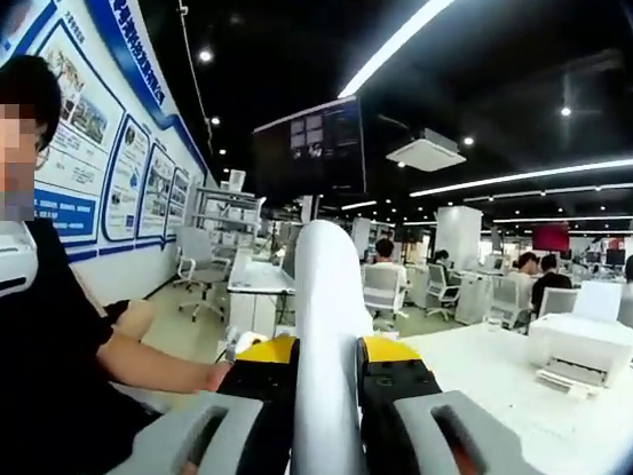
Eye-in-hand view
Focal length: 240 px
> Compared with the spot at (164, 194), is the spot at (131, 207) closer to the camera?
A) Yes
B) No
A
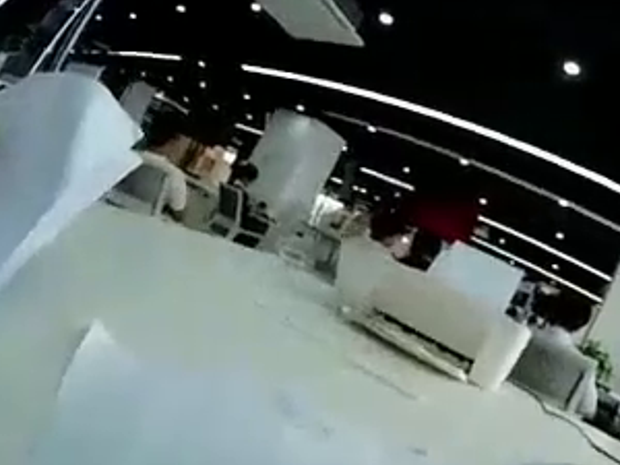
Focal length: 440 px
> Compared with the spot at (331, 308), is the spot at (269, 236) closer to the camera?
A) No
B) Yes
A
